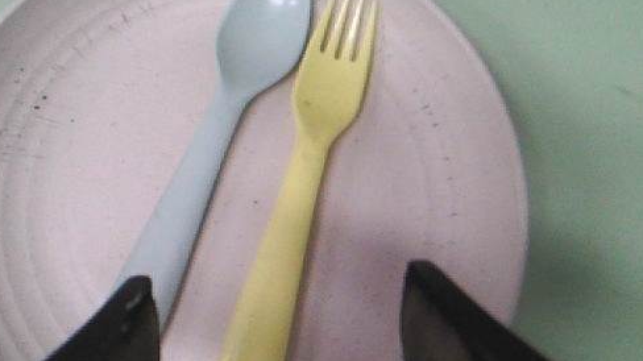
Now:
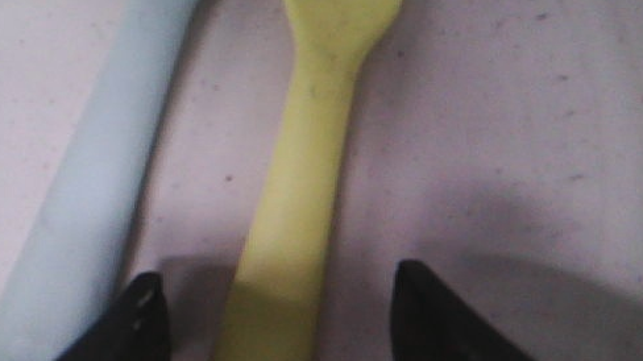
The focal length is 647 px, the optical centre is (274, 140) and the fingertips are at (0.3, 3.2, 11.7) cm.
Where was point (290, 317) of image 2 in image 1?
[288, 276]
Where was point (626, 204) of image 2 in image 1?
[478, 229]
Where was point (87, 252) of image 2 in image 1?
[178, 233]
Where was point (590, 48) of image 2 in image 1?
[459, 143]
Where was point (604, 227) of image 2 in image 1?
[466, 241]
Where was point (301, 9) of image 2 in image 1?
[301, 112]
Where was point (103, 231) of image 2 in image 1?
[187, 223]
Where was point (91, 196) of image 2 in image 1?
[182, 204]
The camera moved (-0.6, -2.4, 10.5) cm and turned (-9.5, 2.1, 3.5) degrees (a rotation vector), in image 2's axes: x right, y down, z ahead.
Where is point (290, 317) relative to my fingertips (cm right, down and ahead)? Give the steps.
Match in image 1: (288, 276)
Lens distortion: small
Corrected for the turn = (288, 276) rotated by (9.5, -2.1, -3.5) degrees = (269, 166)
Disparity in y = 166 − 317 = -151 px
Pixels from centre = 166 − 140 = 26 px
Depth = (focal length × move down − pixels from centre × move ahead) / disparity = (647 × (-2.4) − 26 × 10.5) / (-151) = (-1552.8 − 273) / (-151) = -1825.8 / (-151) = 12.1 cm
Right of the camera = (x − centre x) × depth / focal length = (290 − 274) × 12.1 / 647 = 0.3 cm
Down from the camera = (y − centre y) × depth / focal length = (317 − 140) × 12.1 / 647 = 3.3 cm
Offset = (right, down, depth) − fingertips = (0.3, 3.3, 12.1) − (0.3, 3.2, 11.7) = (0.0, 0.1, 0.4) cm
Would closing now pinch that exact spot? yes
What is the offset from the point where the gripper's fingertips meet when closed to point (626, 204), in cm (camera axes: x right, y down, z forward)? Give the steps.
Match in image 1: (478, 229)
Lens distortion: small
Corrected for the turn = (478, 229) rotated by (9.5, -2.1, -3.5) degrees = (452, 109)
Disparity in x = 452 − 626 = -174 px
Pixels from centre = 452 − 274 = 178 px
Depth = (focal length × move right − pixels from centre × move ahead) / disparity = (647 × (-0.6) − 178 × 10.5) / (-174) = (-388.2 − 1869) / (-174) = -2257.2 / (-174) = 13.0 cm
Right of the camera = (x − centre x) × depth / focal length = (626 − 274) × 13.0 / 647 = 7.1 cm
Down from the camera = (y − centre y) × depth / focal length = (204 − 140) × 13.0 / 647 = 1.3 cm
Offset = (right, down, depth) − fingertips = (7.1, 1.3, 13.0) − (0.3, 3.2, 11.7) = (6.8, -1.9, 1.3) cm
Would closing now pinch that exact spot? no
